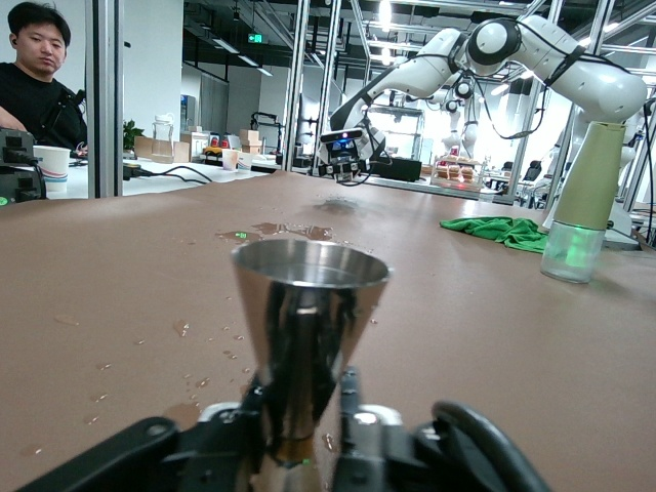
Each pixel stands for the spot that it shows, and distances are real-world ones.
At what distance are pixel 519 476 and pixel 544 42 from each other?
1.03 metres

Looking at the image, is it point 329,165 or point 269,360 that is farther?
point 329,165

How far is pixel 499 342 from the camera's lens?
1.162 ft

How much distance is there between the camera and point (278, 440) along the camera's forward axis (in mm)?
126

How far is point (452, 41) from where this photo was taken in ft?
3.11

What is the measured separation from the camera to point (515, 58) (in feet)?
3.02

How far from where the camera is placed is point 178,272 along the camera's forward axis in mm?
421

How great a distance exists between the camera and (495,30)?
0.86 metres

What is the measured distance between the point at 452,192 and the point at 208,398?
2.24m

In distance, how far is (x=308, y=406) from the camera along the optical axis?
4.54 inches

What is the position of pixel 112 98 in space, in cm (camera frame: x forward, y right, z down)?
(63.0, -35.0, -24.2)

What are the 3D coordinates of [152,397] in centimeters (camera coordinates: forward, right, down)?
(22.4, -10.2, 8.3)

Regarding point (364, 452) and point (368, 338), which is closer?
point (364, 452)

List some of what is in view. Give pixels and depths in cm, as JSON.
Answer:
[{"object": "jigger", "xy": [308, 298], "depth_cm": 9.6}]

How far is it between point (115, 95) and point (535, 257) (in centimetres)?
77.7

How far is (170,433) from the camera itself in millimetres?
106

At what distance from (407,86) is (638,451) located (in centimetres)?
91.7

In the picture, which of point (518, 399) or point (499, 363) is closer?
point (518, 399)
